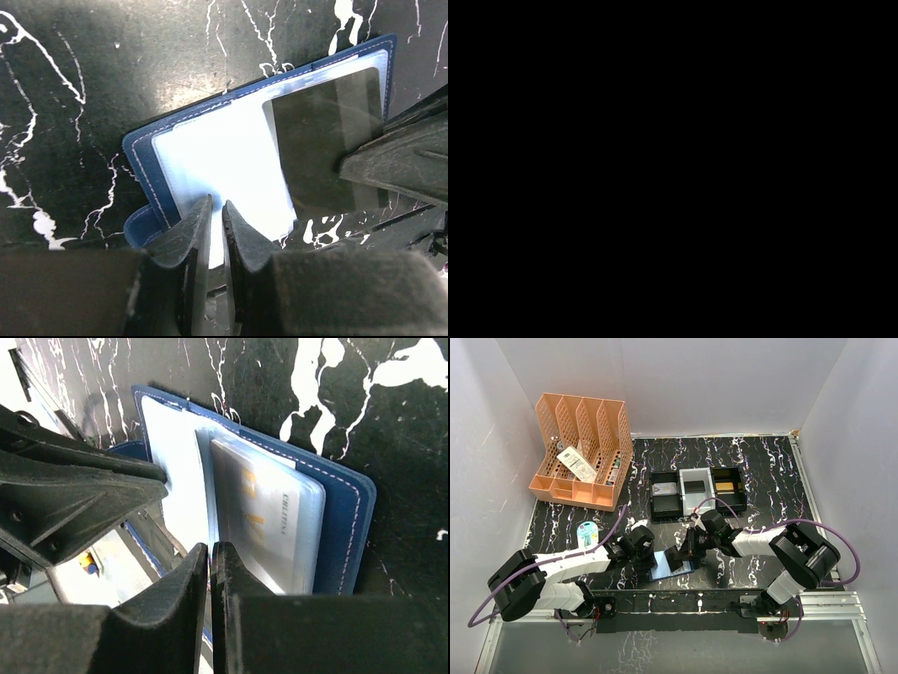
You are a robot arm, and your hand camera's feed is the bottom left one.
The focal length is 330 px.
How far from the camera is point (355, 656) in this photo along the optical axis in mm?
30

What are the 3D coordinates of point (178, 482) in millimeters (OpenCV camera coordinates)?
(-26, -13, 190)

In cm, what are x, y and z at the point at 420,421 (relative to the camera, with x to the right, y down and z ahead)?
(4.8, -2.0, 7.9)

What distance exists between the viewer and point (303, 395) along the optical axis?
0.105 m

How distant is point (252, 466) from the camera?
0.416 ft

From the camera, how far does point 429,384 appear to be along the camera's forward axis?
74 millimetres

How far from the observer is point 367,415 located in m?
0.090

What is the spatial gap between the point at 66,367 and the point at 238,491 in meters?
0.278

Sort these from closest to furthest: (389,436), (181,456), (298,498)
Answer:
(389,436) → (298,498) → (181,456)

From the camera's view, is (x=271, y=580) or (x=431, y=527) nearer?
(x=431, y=527)

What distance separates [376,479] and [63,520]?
6.15 inches

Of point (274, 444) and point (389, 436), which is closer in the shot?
point (389, 436)

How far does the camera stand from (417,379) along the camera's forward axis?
0.249 ft

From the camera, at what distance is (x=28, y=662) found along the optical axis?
30 millimetres

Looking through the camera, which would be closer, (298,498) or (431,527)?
(431,527)

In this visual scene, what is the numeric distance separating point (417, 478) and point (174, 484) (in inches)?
5.37

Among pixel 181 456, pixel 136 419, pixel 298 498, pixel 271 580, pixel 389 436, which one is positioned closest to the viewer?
pixel 389 436

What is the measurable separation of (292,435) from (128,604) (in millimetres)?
77

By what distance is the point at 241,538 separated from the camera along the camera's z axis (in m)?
0.156

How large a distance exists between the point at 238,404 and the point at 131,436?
0.144 metres

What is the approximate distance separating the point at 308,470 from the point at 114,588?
0.740 m

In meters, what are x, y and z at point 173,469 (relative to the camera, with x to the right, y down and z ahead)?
(-0.028, -0.021, 0.189)

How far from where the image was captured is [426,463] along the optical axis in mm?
82
